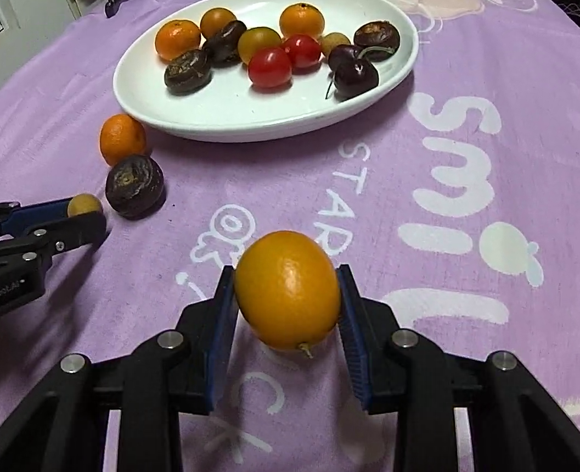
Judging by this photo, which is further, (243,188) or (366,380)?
(243,188)

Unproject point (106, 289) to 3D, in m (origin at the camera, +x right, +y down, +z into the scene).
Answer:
(-0.102, 0.033, 0.169)

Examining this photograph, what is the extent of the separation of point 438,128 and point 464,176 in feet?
0.144

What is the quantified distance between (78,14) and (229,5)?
138.2 centimetres

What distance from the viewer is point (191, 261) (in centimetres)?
17.4

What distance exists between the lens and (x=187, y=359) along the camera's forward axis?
7.5cm

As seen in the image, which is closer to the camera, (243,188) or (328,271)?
(328,271)

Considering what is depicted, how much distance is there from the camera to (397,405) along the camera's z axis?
0.220ft

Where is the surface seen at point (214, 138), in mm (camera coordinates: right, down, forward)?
(-44, -55, 185)

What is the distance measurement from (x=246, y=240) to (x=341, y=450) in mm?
114

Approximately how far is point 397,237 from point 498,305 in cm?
6.4

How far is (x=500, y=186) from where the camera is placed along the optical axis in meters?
0.173

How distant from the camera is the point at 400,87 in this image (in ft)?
0.762

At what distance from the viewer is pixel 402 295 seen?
0.501ft

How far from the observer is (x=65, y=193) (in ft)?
0.692

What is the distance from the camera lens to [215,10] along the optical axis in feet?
0.841

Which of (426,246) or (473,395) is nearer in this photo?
(473,395)

